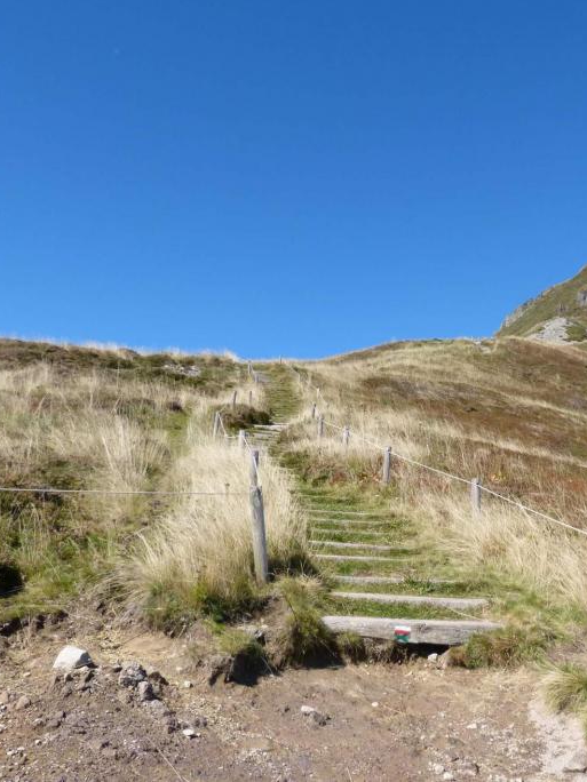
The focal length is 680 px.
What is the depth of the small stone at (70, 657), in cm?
576.6
